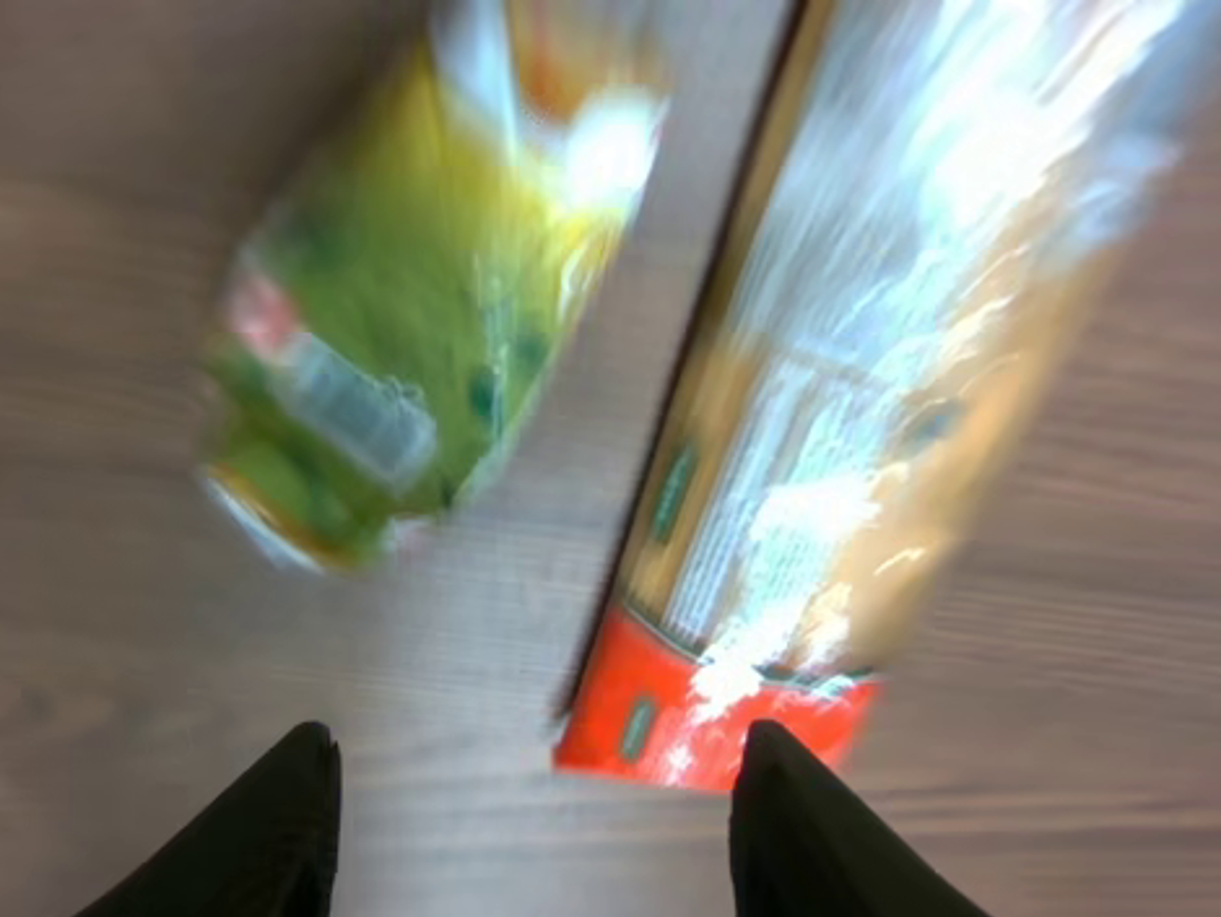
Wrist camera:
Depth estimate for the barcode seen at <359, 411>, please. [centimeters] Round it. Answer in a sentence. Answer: The camera is 19 cm from the barcode seen at <359, 411>.
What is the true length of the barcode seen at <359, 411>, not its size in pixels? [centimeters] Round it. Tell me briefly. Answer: Maybe 4 cm.
